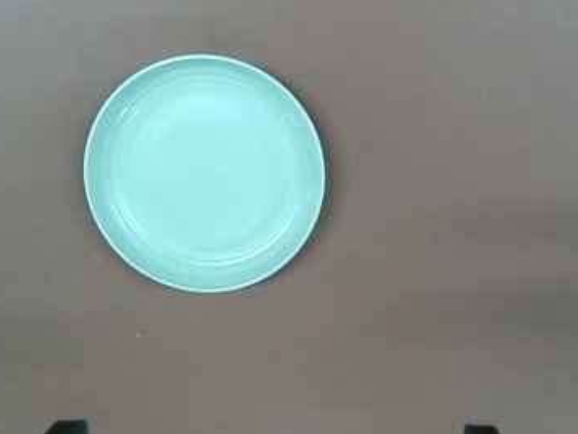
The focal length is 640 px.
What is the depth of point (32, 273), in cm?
56.8
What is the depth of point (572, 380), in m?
0.594
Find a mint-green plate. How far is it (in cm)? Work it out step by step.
Location: (206, 156)
Edge pixels: (84, 173), (324, 173)
Apparent size = 324 - 84 = 240 px
Real size: about 19.9 cm
Distance from the camera = focal length * real size / apparent size = 640 * 19.9 / 240 = 53.1 cm
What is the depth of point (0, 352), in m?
0.584
